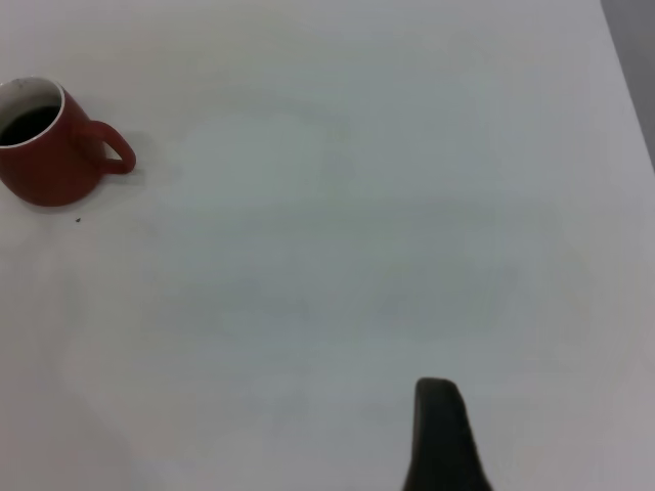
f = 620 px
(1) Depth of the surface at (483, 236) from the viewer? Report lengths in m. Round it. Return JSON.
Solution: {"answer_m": 0.54}
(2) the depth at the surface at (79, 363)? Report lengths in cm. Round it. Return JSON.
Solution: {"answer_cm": 50}
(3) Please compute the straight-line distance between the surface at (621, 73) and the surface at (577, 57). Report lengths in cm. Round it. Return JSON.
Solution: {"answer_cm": 5}
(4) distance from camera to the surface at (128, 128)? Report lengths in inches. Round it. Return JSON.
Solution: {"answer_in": 24}
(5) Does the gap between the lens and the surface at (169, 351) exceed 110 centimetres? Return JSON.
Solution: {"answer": false}
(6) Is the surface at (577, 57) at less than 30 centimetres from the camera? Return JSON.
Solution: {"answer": false}
